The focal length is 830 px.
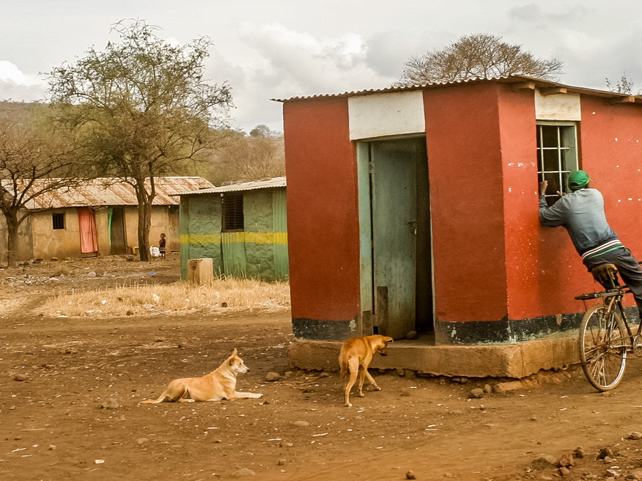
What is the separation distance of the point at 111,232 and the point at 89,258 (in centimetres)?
199

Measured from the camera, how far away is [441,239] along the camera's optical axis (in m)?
8.22

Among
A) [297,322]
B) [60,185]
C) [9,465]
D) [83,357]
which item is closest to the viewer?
[9,465]

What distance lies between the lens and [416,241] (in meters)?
9.58

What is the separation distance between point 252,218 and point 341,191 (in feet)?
37.5

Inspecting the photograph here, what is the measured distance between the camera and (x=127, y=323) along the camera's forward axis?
14.6m

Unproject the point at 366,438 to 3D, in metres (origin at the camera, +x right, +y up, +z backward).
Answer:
(0.35, -1.51, -6.35)

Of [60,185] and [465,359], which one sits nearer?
[465,359]

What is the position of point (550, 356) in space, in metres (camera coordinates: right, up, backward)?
(2.25, -1.14, -8.12)

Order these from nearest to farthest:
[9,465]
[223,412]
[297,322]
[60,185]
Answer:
[9,465] → [223,412] → [297,322] → [60,185]

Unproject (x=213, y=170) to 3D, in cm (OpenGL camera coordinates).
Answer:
(-751, 490, -5849)

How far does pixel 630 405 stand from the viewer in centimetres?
669

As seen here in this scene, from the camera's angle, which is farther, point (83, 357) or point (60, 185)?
point (60, 185)

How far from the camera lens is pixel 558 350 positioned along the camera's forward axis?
8.19m

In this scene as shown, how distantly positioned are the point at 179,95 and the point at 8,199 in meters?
8.42

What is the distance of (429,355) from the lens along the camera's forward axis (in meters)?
8.20

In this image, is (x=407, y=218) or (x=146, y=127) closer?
(x=407, y=218)

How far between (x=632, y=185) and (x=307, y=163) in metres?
3.53

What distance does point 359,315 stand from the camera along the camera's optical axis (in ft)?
28.6

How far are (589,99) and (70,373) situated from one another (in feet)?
21.8

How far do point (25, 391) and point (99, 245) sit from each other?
85.4 feet

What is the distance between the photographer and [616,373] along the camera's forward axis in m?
8.16

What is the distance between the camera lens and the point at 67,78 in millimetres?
29608
